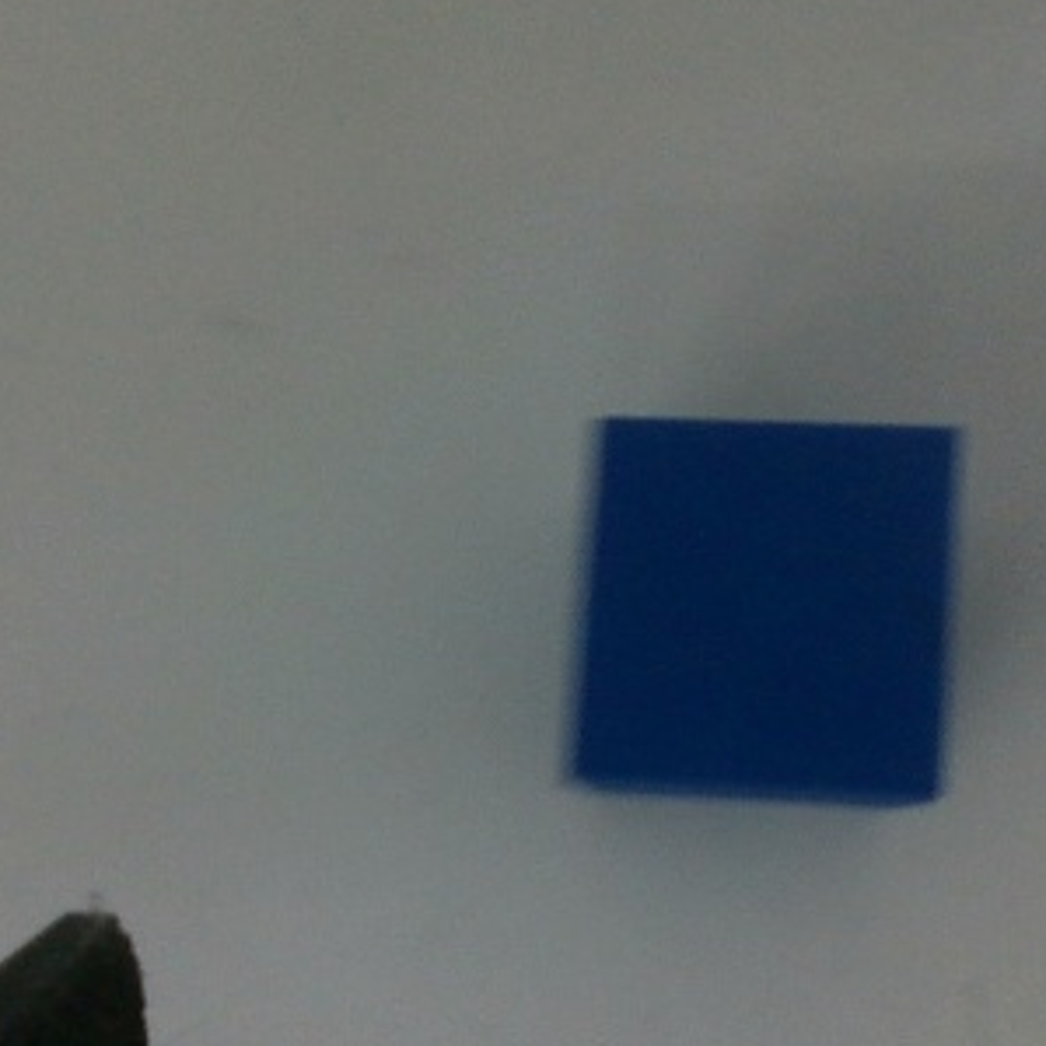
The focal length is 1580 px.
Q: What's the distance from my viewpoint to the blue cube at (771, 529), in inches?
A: I'd estimate 8.1in.
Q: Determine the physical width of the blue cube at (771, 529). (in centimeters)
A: 4.6cm or so.
